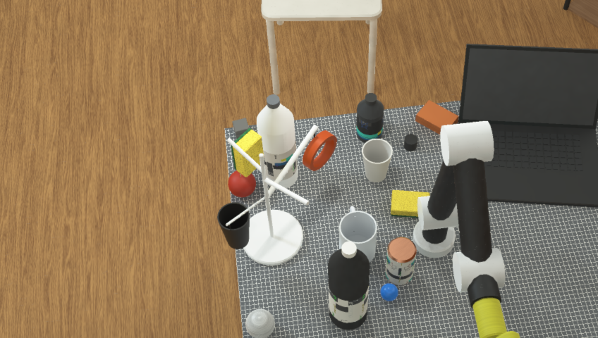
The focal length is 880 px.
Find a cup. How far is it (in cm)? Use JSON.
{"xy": [376, 159], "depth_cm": 224.6}
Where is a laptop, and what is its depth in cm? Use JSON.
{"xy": [536, 121], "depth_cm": 229.5}
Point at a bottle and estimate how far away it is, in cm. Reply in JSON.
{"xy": [348, 286], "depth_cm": 183.6}
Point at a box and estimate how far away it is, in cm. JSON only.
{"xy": [435, 117], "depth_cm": 231.1}
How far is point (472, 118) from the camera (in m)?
2.310
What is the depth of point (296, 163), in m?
2.204
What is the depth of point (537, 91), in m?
2.256
